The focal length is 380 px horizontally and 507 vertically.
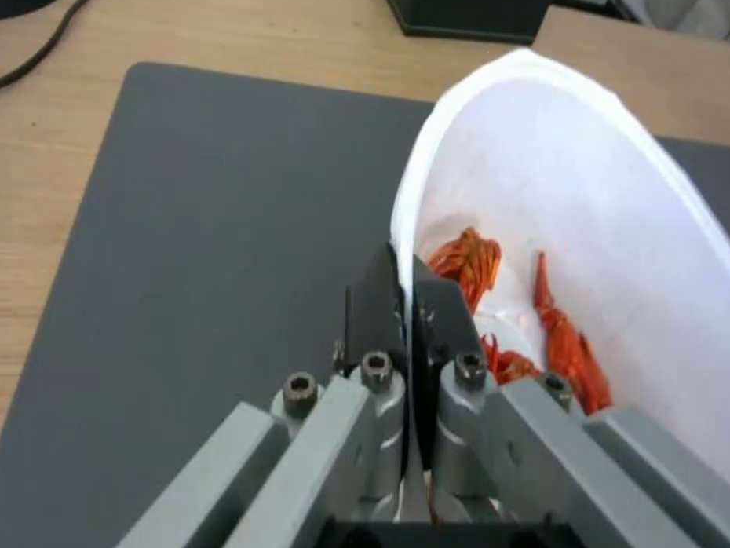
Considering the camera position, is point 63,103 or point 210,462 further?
point 63,103

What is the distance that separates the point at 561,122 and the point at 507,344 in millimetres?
102

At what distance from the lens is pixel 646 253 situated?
22.0cm

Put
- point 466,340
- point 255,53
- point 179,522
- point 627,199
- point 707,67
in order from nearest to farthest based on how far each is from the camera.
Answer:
point 179,522, point 466,340, point 627,199, point 255,53, point 707,67

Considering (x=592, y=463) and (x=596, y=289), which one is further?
(x=596, y=289)

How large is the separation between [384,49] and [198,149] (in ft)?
0.833

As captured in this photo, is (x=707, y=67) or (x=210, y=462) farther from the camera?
(x=707, y=67)

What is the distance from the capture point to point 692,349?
20.7cm

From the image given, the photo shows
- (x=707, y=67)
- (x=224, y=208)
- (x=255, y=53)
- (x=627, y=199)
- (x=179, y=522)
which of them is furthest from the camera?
(x=707, y=67)

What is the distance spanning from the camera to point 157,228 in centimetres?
27.2

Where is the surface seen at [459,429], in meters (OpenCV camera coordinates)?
(0.023, 0.028, 0.093)

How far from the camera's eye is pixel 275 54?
0.411 meters

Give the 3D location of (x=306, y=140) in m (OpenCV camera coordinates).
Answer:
(-0.054, -0.092, 0.351)

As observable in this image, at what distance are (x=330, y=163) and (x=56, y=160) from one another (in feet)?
0.692

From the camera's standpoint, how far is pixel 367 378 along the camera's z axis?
9.4cm

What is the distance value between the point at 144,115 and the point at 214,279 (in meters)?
0.149

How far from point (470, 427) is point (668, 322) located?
0.193 m

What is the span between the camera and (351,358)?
0.330 ft

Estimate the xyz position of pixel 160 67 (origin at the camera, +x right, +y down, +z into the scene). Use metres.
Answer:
(-0.195, -0.147, 0.359)

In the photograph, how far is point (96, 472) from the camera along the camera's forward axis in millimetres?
195

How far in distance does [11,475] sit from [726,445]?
0.357 metres

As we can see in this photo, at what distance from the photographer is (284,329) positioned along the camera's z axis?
0.839ft

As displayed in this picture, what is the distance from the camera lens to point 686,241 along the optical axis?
208mm
